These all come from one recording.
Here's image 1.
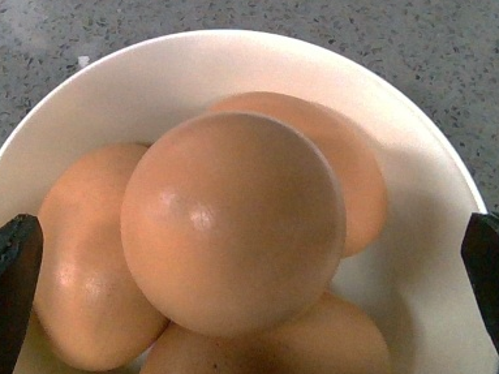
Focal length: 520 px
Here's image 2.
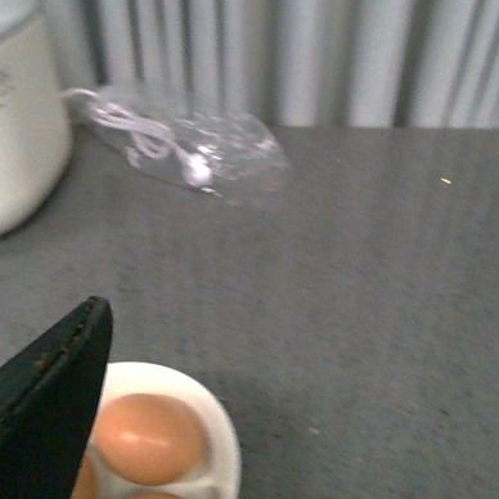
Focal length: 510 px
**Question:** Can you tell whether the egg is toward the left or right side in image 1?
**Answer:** left

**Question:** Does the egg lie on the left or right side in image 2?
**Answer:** left

